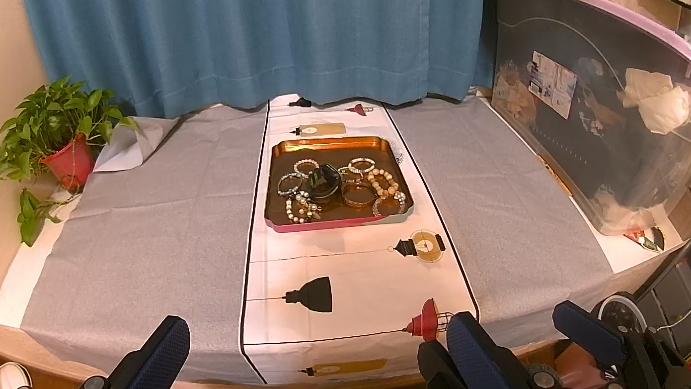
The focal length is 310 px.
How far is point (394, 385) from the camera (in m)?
0.723
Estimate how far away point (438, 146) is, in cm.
64.3
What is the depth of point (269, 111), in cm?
80.5
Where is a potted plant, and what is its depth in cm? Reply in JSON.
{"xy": [66, 127], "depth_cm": 53.4}
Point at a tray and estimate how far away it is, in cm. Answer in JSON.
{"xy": [334, 151], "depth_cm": 64.8}
